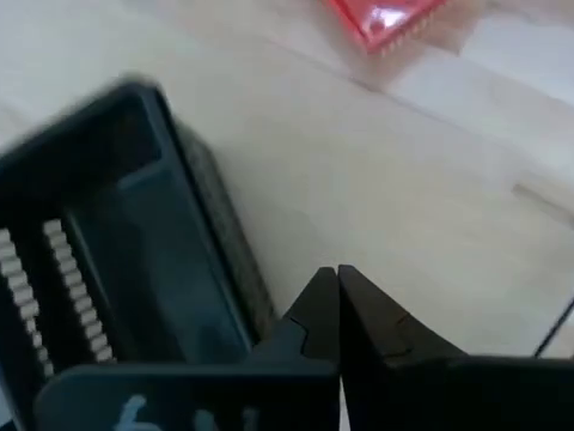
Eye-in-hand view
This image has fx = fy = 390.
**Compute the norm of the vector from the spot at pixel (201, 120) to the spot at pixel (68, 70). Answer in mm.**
154 mm.

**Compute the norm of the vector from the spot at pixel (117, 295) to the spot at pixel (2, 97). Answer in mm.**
245 mm.

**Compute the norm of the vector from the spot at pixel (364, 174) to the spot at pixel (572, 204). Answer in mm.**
153 mm.

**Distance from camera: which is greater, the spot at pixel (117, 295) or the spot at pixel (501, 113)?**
The spot at pixel (117, 295).

